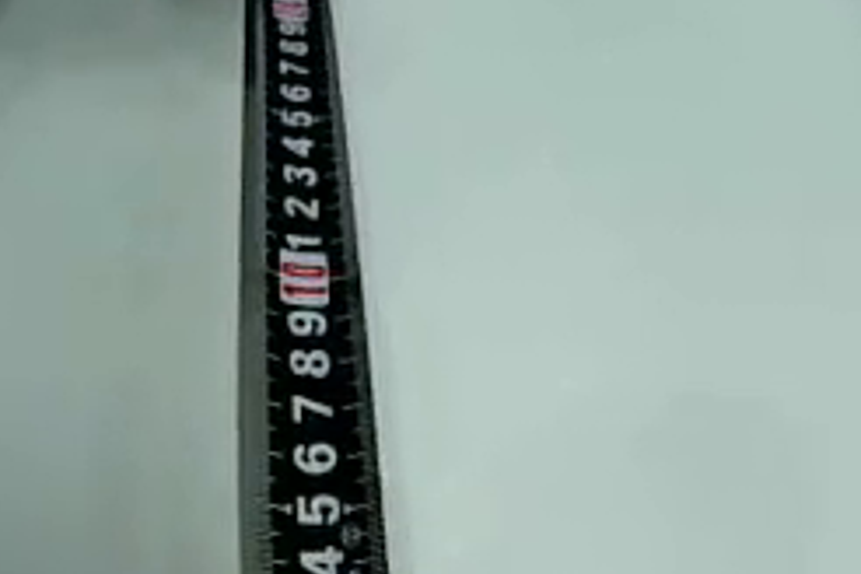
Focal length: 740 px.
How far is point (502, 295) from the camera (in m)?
0.166
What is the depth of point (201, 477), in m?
0.148
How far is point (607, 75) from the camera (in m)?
0.200
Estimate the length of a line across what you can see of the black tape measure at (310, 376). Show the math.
True size ≈ 2.1 cm
Edge pixels: (250, 380), (366, 374)
Apparent size = √((366 − 250)² + (380 − 374)²) = 116 px
